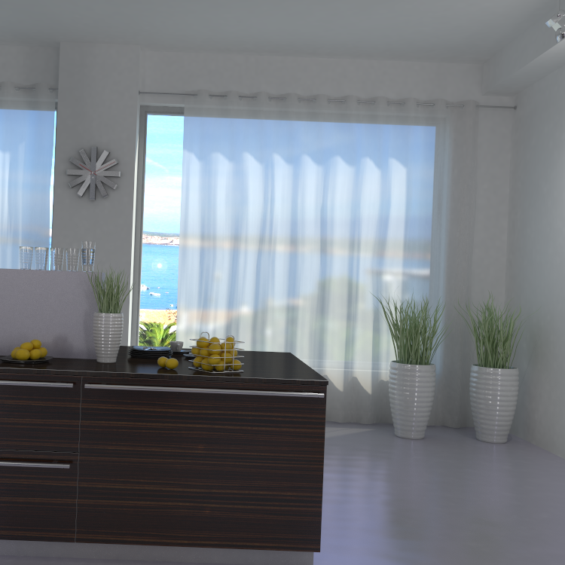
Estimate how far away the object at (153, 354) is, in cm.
366.3
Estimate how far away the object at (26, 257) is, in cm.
347.8
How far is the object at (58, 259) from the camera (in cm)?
347.9
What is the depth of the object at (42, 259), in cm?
347.9
